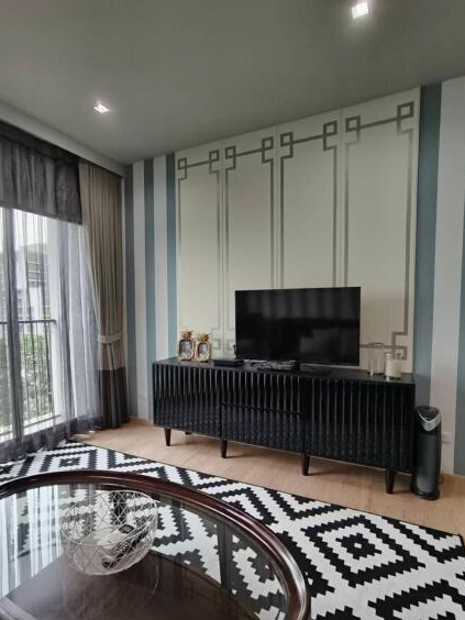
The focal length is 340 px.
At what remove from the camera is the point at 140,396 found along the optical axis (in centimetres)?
362

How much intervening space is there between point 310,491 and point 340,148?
8.25 ft

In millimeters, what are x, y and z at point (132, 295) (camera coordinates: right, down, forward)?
(-1088, -154, 3659)

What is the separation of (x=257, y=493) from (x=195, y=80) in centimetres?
277

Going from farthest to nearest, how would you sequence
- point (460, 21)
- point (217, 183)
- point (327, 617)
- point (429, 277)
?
1. point (217, 183)
2. point (429, 277)
3. point (460, 21)
4. point (327, 617)

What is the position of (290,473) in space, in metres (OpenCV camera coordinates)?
(0.43, 1.22, 2.53)

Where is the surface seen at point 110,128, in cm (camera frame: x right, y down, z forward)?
(-103, -152, 288)

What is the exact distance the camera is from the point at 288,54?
6.94ft

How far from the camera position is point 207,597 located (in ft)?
3.43

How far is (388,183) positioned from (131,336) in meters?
2.77

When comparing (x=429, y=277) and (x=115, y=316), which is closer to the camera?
(x=429, y=277)

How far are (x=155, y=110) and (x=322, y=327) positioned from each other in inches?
81.8

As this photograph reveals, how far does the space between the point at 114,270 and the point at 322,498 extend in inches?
110

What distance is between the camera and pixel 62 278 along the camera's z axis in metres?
3.11

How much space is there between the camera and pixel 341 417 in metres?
2.36

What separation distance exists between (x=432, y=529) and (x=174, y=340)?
8.07ft

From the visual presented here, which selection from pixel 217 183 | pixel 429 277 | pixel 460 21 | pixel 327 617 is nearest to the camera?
pixel 327 617

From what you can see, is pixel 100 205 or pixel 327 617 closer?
pixel 327 617

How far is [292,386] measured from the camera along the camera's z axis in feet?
8.23

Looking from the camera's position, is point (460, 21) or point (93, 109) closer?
point (460, 21)

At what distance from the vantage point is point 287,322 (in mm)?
2682

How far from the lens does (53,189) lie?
3039 mm

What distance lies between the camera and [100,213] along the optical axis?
3.43 metres
